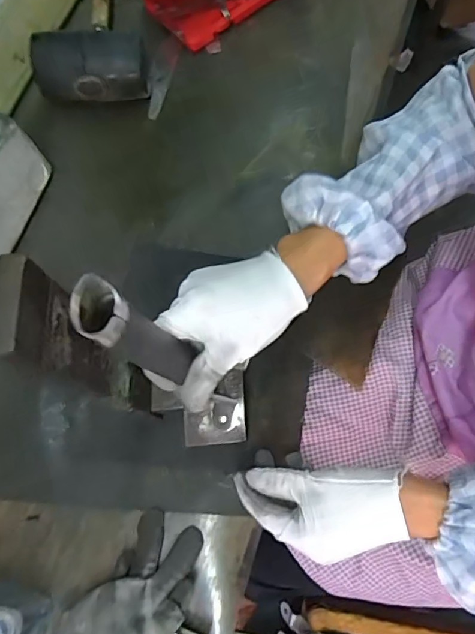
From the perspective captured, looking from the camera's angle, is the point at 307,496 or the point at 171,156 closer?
the point at 307,496

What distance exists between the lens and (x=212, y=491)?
42.8 centimetres

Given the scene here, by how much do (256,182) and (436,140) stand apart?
0.708 feet

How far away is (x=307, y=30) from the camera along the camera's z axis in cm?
57.0

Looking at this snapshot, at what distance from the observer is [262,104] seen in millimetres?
547

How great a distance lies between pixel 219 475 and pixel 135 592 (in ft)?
0.34

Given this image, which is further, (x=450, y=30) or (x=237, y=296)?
(x=450, y=30)

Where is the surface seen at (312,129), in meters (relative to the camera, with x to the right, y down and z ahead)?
(0.091, -0.226, 0.529)

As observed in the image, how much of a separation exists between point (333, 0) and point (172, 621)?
2.336ft

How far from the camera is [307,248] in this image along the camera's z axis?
0.34m

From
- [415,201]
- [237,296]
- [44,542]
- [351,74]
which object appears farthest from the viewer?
[351,74]

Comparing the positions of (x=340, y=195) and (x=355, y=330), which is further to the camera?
(x=355, y=330)

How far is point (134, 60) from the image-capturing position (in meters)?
0.51

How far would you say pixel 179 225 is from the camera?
0.49 meters

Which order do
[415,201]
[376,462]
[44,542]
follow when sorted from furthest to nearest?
1. [376,462]
2. [44,542]
3. [415,201]

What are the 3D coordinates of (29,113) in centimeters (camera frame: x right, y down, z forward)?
(-22.8, -23.1, 53.5)

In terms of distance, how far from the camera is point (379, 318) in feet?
1.67

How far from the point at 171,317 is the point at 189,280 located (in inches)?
1.14

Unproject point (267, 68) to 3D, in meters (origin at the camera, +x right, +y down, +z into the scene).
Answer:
(0.040, -0.320, 0.569)

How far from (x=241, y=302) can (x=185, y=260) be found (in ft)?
0.60

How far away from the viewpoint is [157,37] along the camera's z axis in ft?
1.88

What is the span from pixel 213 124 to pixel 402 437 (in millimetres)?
414

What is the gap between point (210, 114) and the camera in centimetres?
55.3
